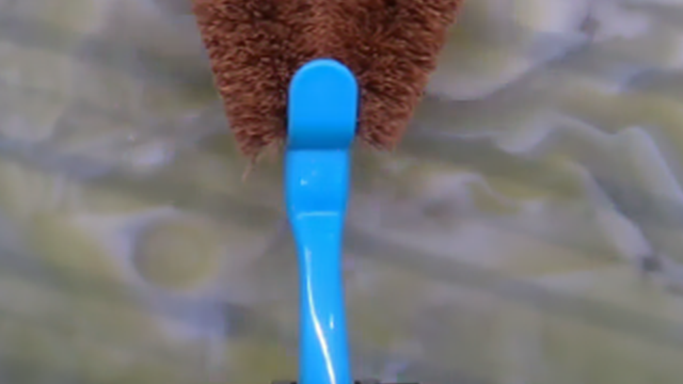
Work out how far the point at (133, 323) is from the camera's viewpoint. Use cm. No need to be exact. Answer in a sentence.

From where the picture was taken, the point at (133, 323) is about 33 centimeters away.

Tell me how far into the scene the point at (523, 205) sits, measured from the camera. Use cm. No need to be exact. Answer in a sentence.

Seen from the camera, the point at (523, 205) lies at a depth of 31 centimeters.

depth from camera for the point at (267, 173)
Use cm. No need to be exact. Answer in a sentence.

The z-distance from the camera to the point at (267, 173) is 31 centimeters.

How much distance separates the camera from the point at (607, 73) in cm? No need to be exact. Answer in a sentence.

The estimated depth of the point at (607, 73) from the camera is 29 centimeters.

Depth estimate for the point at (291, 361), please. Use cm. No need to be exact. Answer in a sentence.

The z-distance from the camera to the point at (291, 361) is 33 centimeters.

